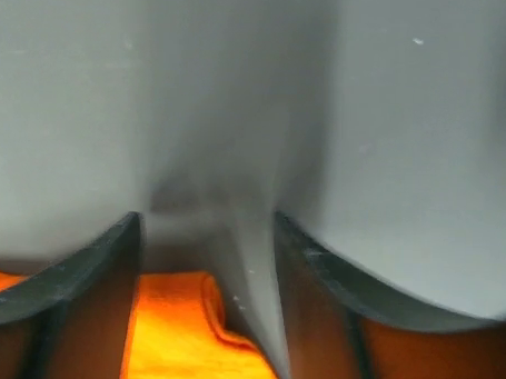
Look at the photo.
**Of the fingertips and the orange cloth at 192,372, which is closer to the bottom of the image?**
The orange cloth at 192,372 is nearer the bottom of the image than the fingertips.

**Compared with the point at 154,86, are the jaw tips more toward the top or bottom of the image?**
The jaw tips are closer to the bottom edge than the point at 154,86.

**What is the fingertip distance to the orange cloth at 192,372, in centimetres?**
8.1cm away.

